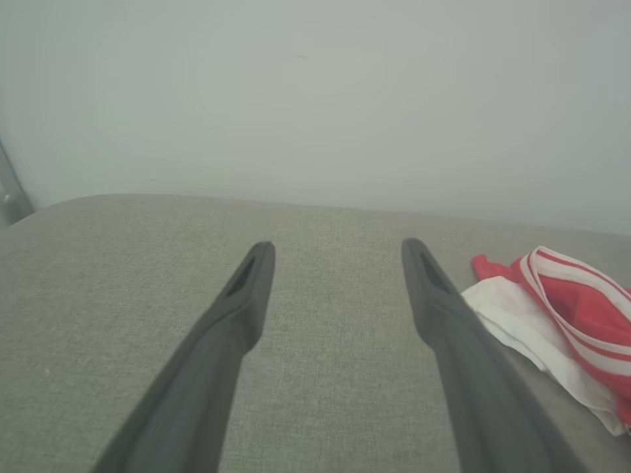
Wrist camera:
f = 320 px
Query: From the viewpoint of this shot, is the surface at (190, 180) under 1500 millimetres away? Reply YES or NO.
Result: YES.
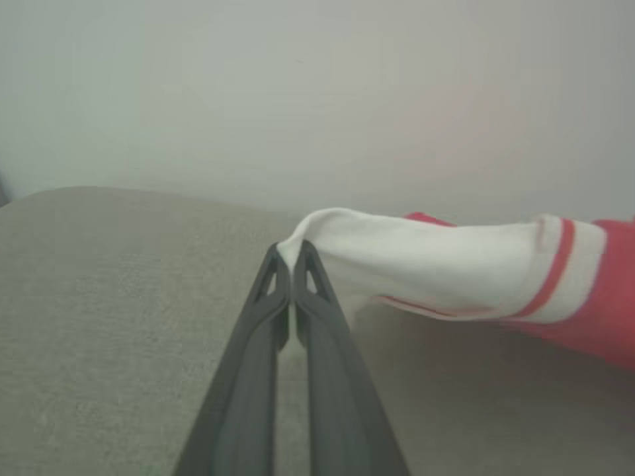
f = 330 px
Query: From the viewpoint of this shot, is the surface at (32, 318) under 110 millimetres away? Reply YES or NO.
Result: NO.
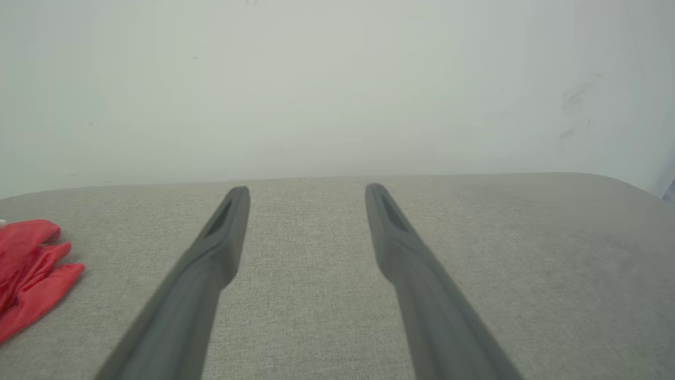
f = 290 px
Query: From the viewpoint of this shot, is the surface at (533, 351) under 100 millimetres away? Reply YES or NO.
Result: NO.
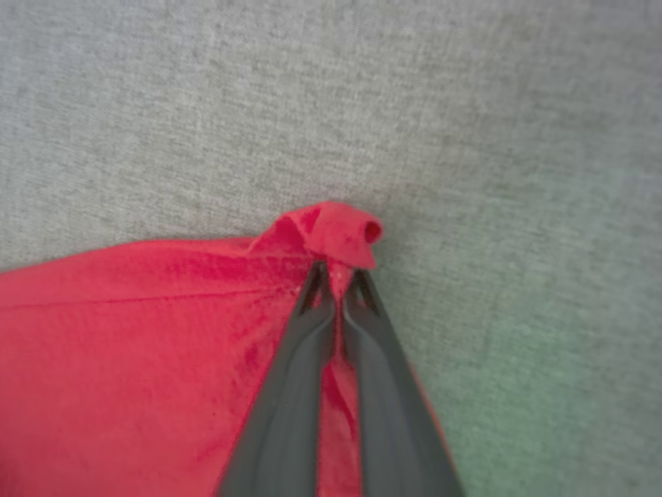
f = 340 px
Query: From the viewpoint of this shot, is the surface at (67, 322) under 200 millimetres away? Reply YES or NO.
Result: YES.
